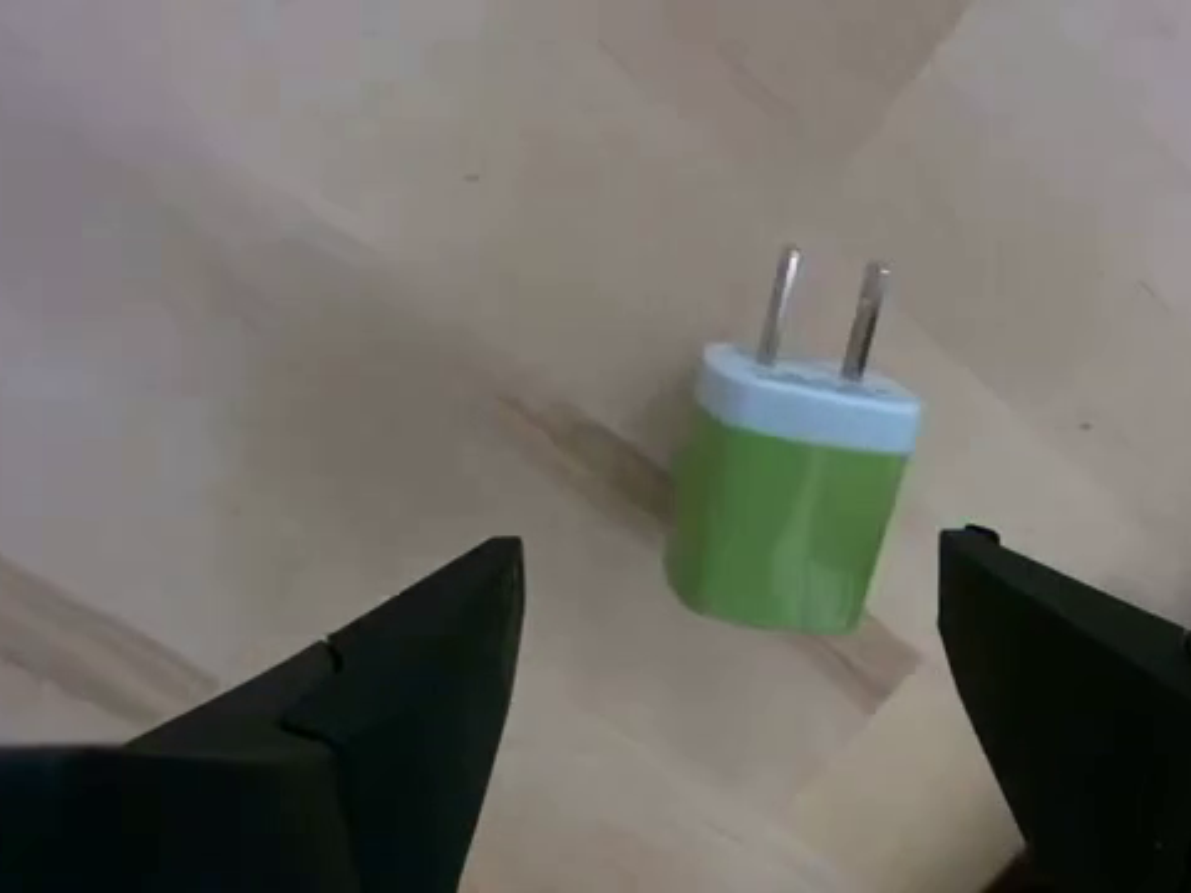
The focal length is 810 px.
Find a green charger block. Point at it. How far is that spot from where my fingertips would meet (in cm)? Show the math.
Where the fingertips would meet: pixel (753, 580), depth ≈ 10.9 cm
Green charger block: pixel (790, 507), depth ≈ 11.9 cm
Ahead = object depth − fingertip depth = 11.9 − 10.9 = 1.0 cm
Right of the fingertips ≈ 0.6 cm
Down from the fingertips ≈ -0.9 cm
Distance = √(ahead² + right² + down²) = √(1.0² + 0.6² + (-0.9)²) = 1.5 cm
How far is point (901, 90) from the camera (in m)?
0.131
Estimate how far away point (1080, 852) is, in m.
0.077
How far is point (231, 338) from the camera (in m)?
0.130
